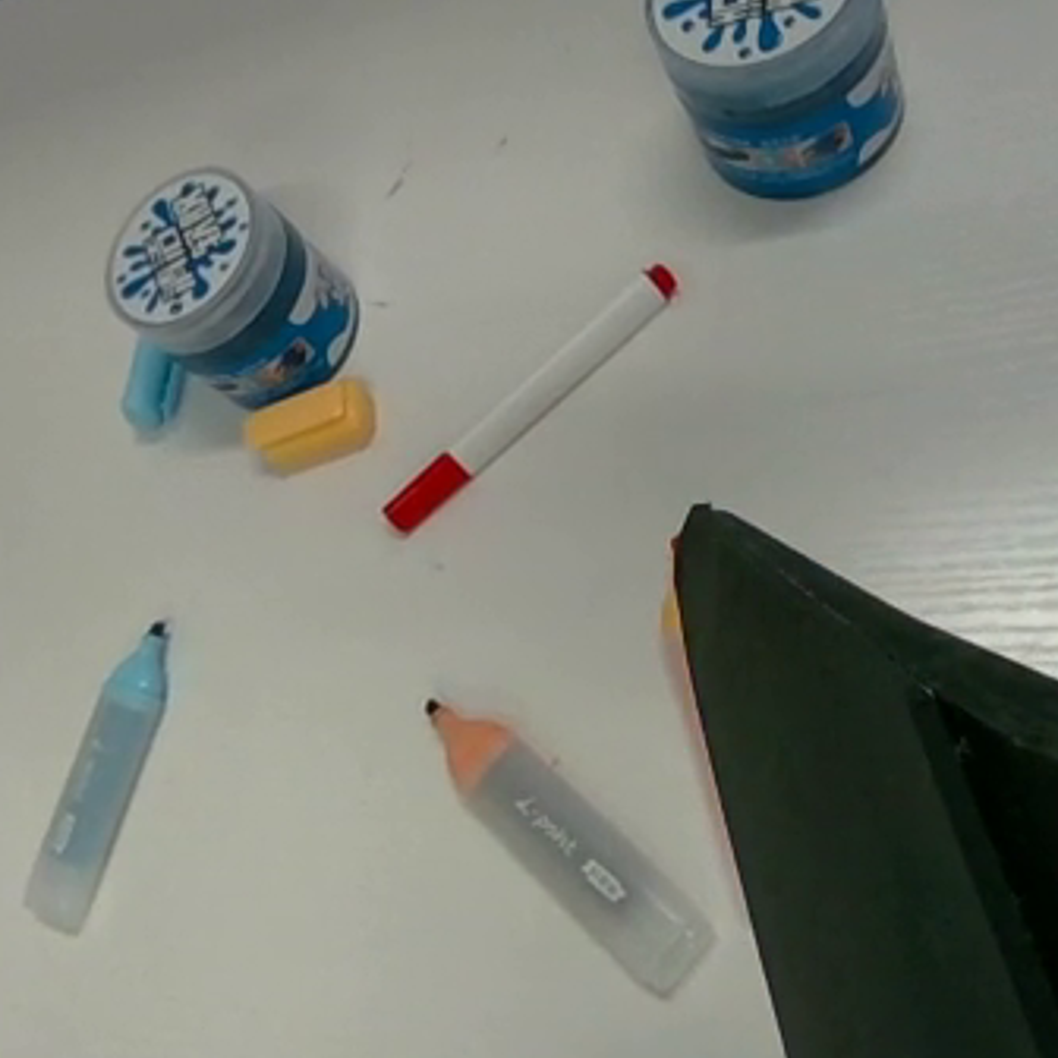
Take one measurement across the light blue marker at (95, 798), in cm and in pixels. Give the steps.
Real span ≈ 10.7 cm
Endpoints: (47, 926), (163, 620)
Apparent span = √((163 − 47)² + (926 − 620)²) = 327 px
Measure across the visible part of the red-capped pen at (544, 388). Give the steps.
Real span ≈ 12.3 cm
Endpoints: (390, 526), (672, 275)
Apparent span = √((672 − 390)² + (526 − 275)²) = 378 px
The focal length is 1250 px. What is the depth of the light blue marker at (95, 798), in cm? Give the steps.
Distance from the camera = focal length × real span ÷ apparent span = 1250 × 10.7 ÷ 327 = 40.9 cm
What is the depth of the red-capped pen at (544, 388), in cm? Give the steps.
Distance from the camera = focal length × real span ÷ apparent span = 1250 × 12.3 ÷ 378 = 40.7 cm
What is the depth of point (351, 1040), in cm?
35.4
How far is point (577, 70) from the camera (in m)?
0.466
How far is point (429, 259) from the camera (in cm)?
46.1
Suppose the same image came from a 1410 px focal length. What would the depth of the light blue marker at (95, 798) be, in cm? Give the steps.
Distance from the camera = focal length × real span ÷ apparent span = 1410 × 10.7 ÷ 327 = 46.1 cm
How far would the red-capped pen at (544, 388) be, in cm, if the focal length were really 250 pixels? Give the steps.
Distance from the camera = focal length × real span ÷ apparent span = 250 × 12.3 ÷ 378 = 8.1 cm
